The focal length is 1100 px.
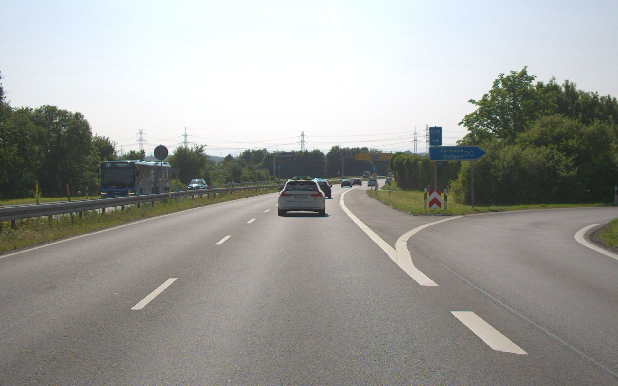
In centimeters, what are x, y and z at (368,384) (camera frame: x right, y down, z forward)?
(46, 145, 824)

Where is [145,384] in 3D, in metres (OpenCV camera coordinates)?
(-1.18, 1.42, 8.08)

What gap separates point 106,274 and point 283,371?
29.1ft

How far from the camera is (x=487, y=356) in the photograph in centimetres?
951

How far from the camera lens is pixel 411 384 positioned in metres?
8.25

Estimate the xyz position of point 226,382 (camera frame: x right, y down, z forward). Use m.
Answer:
(-0.60, 1.43, 8.23)

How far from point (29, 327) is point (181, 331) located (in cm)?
154

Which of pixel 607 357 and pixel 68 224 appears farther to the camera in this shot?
pixel 68 224

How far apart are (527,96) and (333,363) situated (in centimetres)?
6675

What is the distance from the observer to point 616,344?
33.8 ft

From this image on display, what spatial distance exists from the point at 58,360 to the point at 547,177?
184 feet

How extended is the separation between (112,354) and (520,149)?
5661 cm

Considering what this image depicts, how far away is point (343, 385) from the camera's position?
8.15 m

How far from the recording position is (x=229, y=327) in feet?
36.0

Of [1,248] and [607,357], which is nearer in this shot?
[607,357]

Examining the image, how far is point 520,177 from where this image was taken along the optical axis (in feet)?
207

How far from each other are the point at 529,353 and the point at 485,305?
142 inches

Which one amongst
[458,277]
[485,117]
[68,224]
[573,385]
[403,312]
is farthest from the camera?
[485,117]

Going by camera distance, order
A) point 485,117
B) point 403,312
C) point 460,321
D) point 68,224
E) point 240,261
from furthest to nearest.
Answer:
point 485,117 → point 68,224 → point 240,261 → point 403,312 → point 460,321

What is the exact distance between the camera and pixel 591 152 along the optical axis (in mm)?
65025

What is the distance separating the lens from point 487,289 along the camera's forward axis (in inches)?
598

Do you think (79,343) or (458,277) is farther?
(458,277)

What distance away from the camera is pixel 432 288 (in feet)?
50.1
